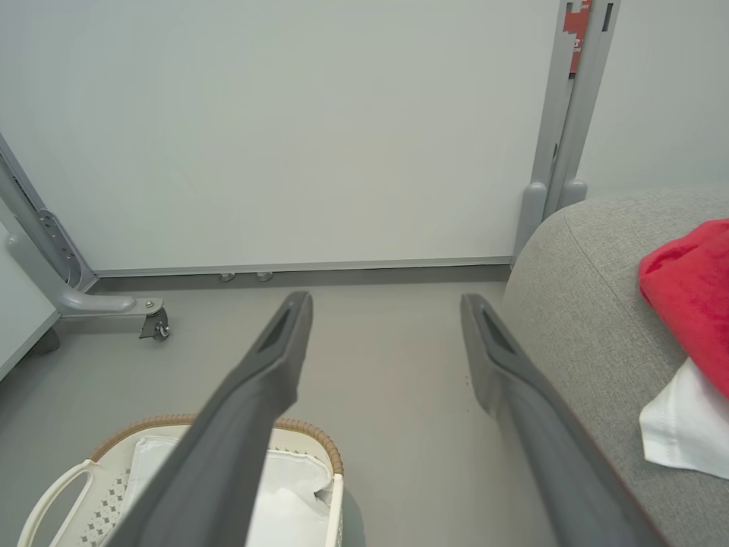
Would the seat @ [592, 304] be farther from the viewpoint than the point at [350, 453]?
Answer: No
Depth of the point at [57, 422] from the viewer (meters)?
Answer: 0.637 m
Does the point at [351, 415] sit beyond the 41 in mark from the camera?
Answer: No
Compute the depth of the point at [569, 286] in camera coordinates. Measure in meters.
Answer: 0.336 m
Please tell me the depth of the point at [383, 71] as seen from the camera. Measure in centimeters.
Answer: 56.7 cm
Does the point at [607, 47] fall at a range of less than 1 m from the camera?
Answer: Yes
